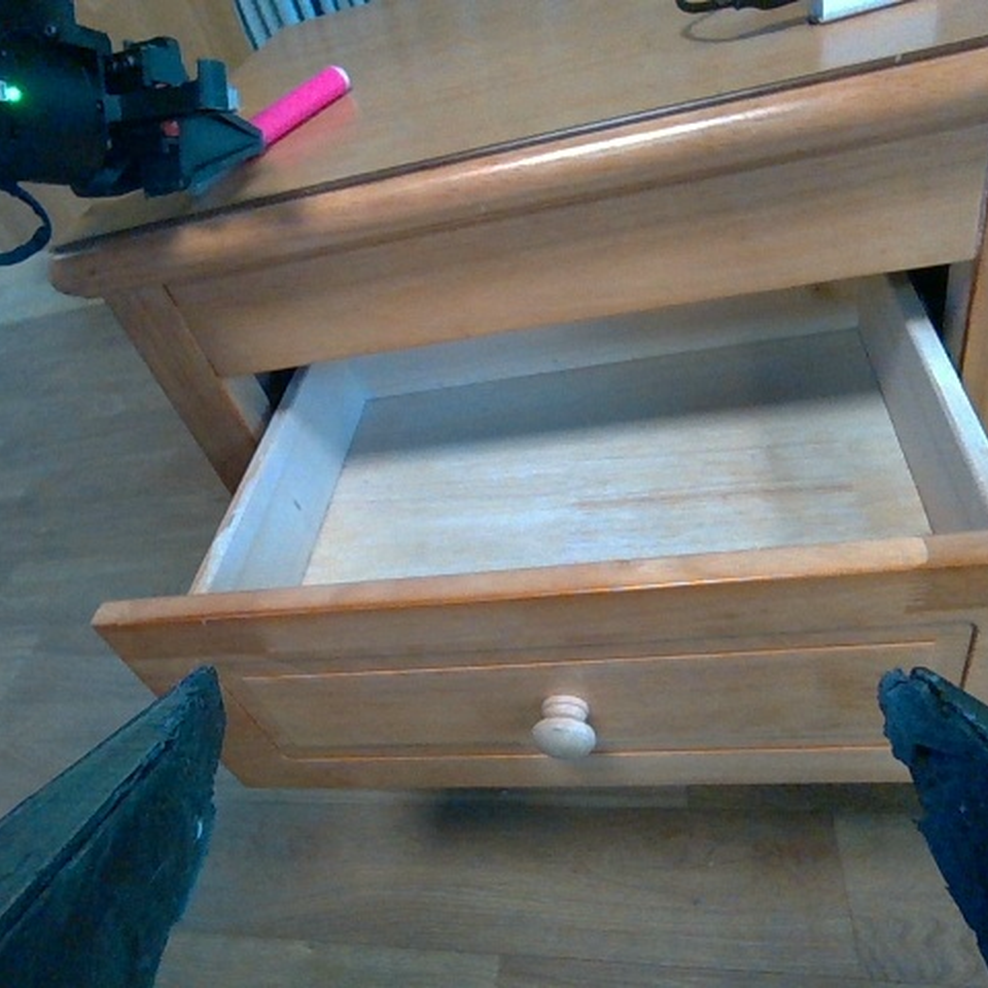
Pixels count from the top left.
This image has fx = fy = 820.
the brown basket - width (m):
Not in frame.
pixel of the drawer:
(600, 577)
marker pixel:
(295, 99)
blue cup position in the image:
Not in frame.
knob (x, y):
(562, 725)
